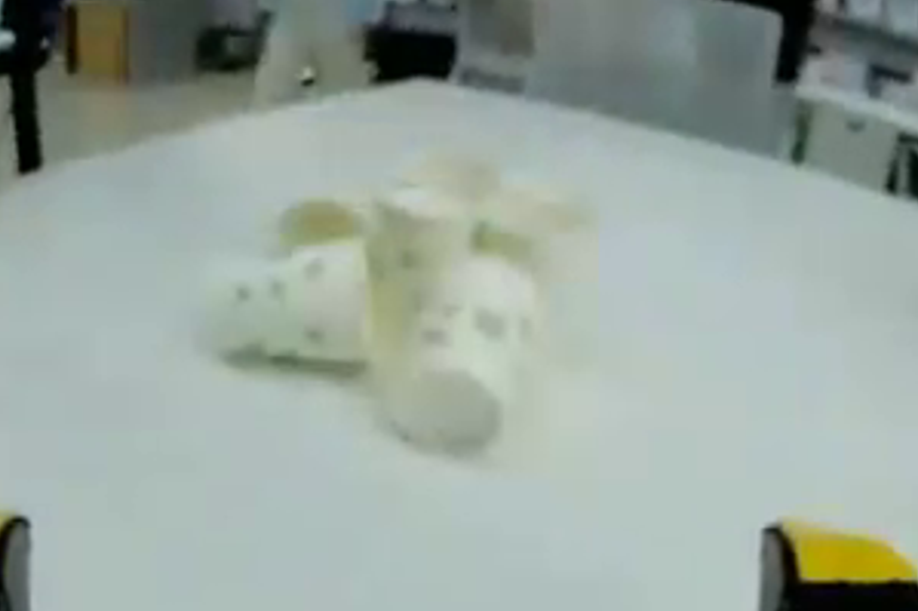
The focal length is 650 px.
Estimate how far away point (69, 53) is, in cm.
511.4
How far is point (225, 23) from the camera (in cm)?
544.0
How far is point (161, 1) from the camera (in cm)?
490.0
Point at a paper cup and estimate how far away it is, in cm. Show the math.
Pixel: (296, 308)
Opposite edges: (287, 256), (287, 360)
Size in the image = 360 - 256 = 104 px
Real size: about 5.7 cm
Distance from the camera = focal length * real size / size in the image = 650 * 5.7 / 104 = 35.6 cm
